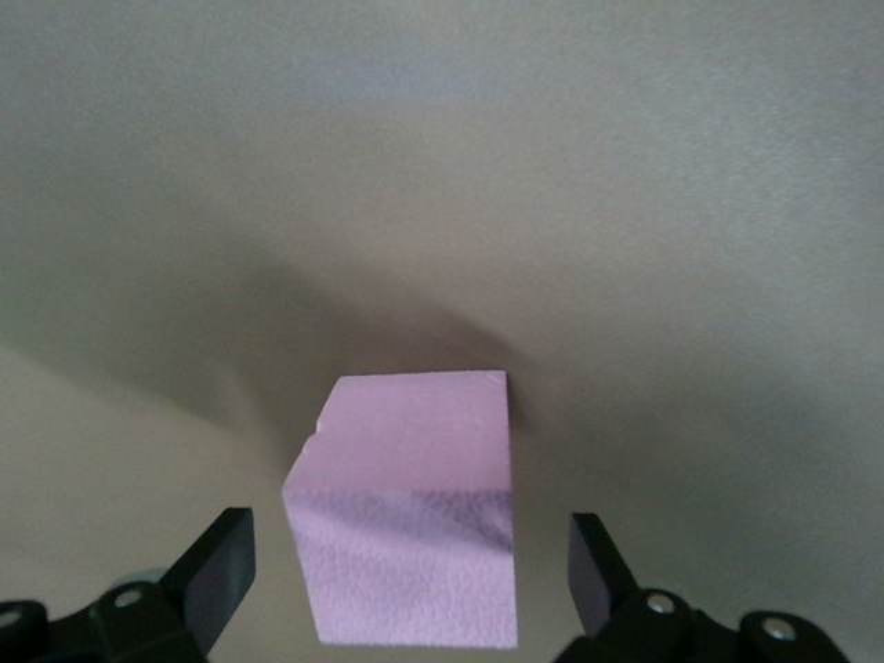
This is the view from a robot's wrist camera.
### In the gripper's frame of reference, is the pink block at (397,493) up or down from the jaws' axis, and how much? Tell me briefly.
Target offset 1.0 inches up.

